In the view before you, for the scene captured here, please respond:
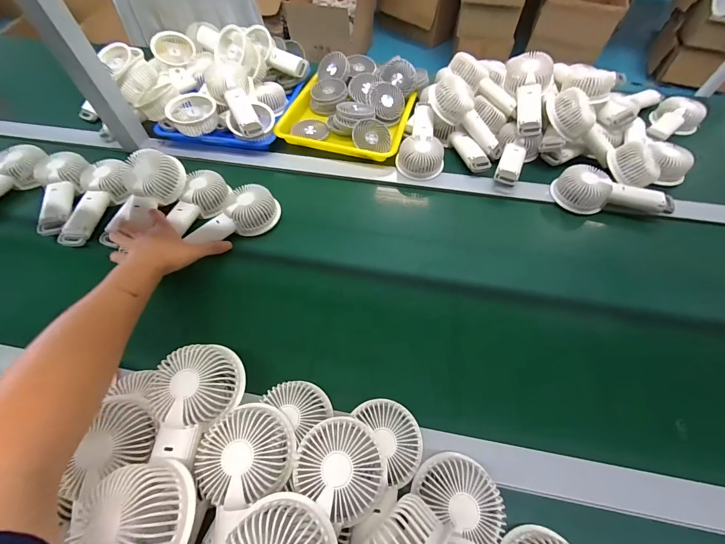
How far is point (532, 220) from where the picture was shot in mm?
528

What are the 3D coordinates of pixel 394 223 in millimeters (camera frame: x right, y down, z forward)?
(59, -90, 580)

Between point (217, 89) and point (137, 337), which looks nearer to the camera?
point (137, 337)

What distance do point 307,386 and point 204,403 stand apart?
0.106 meters

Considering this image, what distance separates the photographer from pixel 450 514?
11.40 inches

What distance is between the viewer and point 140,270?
351 mm

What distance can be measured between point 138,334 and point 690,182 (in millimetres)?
1528

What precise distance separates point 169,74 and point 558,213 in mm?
864

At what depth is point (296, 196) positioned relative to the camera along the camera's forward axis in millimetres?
574

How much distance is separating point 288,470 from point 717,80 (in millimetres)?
1453

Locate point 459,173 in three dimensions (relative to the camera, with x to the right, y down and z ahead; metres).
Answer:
(0.187, -0.191, 0.605)

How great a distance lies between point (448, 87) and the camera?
1.877 ft

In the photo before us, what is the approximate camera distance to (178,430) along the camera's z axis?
298 millimetres

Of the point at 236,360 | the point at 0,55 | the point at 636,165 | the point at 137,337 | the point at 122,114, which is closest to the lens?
the point at 236,360

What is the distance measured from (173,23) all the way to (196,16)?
0.217 ft

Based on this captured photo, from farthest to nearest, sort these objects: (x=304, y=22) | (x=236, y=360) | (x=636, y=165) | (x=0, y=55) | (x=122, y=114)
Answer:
(x=304, y=22) → (x=0, y=55) → (x=122, y=114) → (x=636, y=165) → (x=236, y=360)

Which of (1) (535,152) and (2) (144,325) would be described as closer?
(2) (144,325)

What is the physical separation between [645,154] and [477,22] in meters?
1.825

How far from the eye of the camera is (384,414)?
1.109 feet

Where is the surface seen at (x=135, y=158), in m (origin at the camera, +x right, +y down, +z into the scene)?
(-0.355, -0.178, 0.491)

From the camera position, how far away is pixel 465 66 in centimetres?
61.0

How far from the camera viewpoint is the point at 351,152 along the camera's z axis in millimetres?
613

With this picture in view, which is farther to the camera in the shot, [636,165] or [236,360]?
[636,165]
